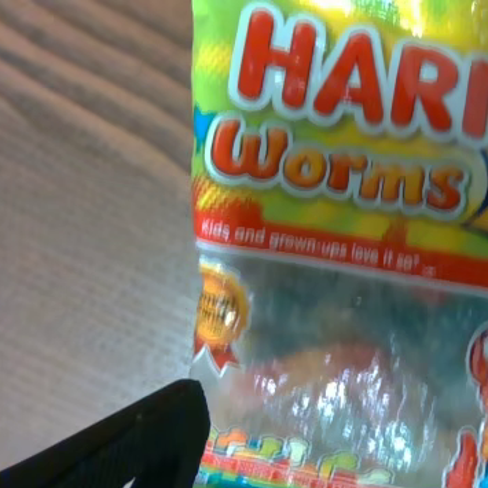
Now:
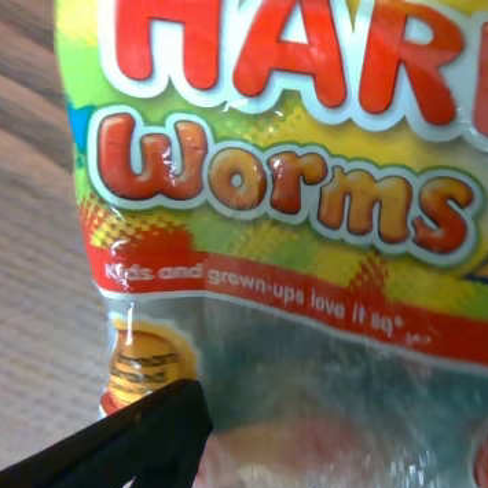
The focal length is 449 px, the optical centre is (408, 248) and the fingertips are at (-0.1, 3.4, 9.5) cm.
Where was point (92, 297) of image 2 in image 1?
[189, 255]
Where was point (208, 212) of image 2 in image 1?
[278, 191]
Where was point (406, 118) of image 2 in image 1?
[420, 128]
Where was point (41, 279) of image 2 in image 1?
[150, 243]
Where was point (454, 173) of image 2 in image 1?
[451, 162]
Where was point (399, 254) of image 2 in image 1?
[416, 215]
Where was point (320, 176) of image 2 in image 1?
[363, 167]
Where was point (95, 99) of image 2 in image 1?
[215, 108]
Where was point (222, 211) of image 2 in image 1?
[289, 190]
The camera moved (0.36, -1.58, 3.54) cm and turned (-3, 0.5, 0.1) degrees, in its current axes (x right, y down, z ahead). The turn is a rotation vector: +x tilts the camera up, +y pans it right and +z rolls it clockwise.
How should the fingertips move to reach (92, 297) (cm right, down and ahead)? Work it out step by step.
Same point in image 1: (189, 255)
Lens distortion: small
Without the rotation = (189, 255) rotated by (3, -0.5, -0.1) degrees = (184, 232)
Disparity in x = 184 - 92 = 92 px
Pixels from centre = 184 - 408 = -224 px
Depth = (focal length * move right - pixels from centre * move ahead) / disparity = (449 * 0.36 - (-224) * 3.54) / 92 = (161.64 - (-792.96)) / 92 = 954.6 / 92 = 10.4 cm
Right of the camera = (x - centre x) * depth / focal length = (92 - 408) * 10.4 / 449 = -7.3 cm
Down from the camera = (y - centre y) * depth / focal length = (297 - 248) * 10.4 / 449 = 1.1 cm
From the fingertips = (right, down, depth) - fingertips = (-7.3, 1.1, 10.4) - (-0.1, 3.4, 9.5) = (-7.2, -2.3, 0.9) cm
Between the fingers? no
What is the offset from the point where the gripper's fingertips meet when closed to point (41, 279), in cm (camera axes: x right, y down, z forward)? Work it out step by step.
Same point in image 1: (150, 243)
Lens distortion: small
Without the rotation = (150, 243) rotated by (3, -0.5, -0.1) degrees = (144, 220)
Disparity in x = 144 - 41 = 103 px
Pixels from centre = 144 - 408 = -264 px
Depth = (focal length * move right - pixels from centre * move ahead) / disparity = (449 * 0.36 - (-264) * 3.54) / 103 = (161.64 - (-934.56)) / 103 = 1096.2 / 103 = 10.6 cm
Right of the camera ~ -8.8 cm
Down from the camera ~ 0.8 cm
From the fingertips = (right, down, depth) - fingertips = (-8.8, 0.8, 10.6) - (-0.1, 3.4, 9.5) = (-8.7, -2.6, 1.1) cm
Between the fingers? no
